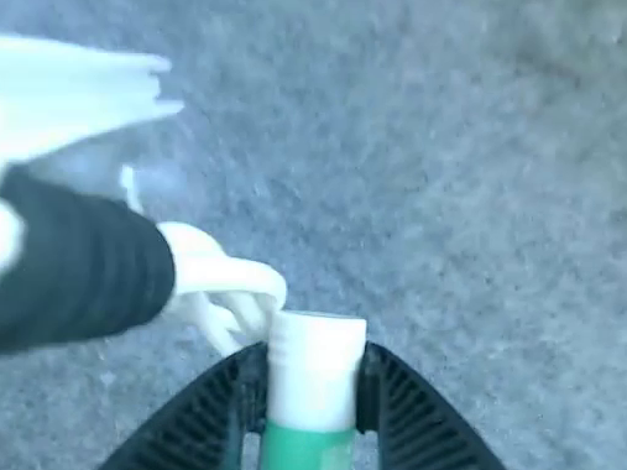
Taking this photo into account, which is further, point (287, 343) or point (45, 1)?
point (45, 1)

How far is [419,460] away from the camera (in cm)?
9.0

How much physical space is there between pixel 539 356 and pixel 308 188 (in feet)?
0.331

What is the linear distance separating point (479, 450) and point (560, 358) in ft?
0.372

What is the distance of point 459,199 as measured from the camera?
201mm

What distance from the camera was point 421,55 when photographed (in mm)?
214

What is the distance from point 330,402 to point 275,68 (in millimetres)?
142

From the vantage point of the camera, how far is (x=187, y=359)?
197mm

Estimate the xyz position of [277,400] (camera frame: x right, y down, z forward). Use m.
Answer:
(-0.008, 0.035, 0.117)

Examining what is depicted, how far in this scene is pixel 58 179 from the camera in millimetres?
214

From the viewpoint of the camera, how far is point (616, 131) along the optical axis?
203 millimetres

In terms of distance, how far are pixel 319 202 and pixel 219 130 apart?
0.047 metres

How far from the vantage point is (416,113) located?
0.209 meters

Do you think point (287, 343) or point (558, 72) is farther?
point (558, 72)

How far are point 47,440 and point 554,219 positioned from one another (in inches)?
7.62

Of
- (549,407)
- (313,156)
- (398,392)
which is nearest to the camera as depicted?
(398,392)

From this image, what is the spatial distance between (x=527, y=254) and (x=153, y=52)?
0.159 m

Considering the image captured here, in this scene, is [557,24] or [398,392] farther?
[557,24]

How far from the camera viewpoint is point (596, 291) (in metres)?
0.191

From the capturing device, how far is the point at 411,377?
11.3cm

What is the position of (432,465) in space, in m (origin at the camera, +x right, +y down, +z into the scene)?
(0.019, 0.037, 0.088)

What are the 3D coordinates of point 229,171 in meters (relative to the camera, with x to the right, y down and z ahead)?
(-0.031, -0.024, 0.209)

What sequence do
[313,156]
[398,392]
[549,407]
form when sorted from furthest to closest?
[313,156], [549,407], [398,392]
